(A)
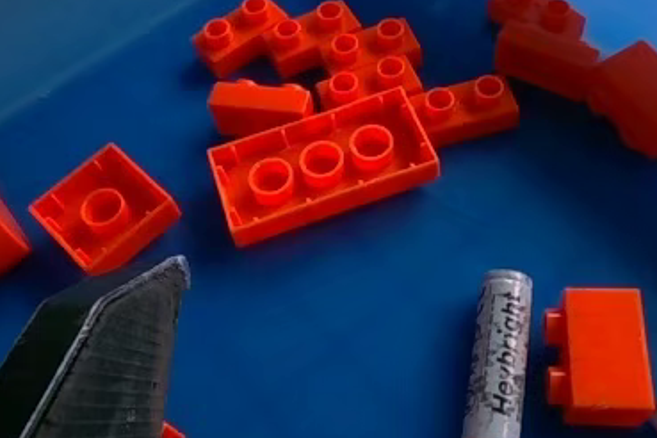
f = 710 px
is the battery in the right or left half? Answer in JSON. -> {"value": "right"}
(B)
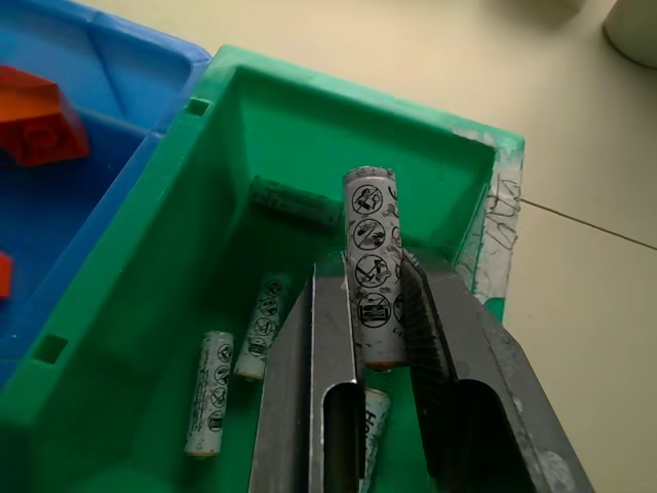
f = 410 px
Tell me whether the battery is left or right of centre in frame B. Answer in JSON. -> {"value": "left"}
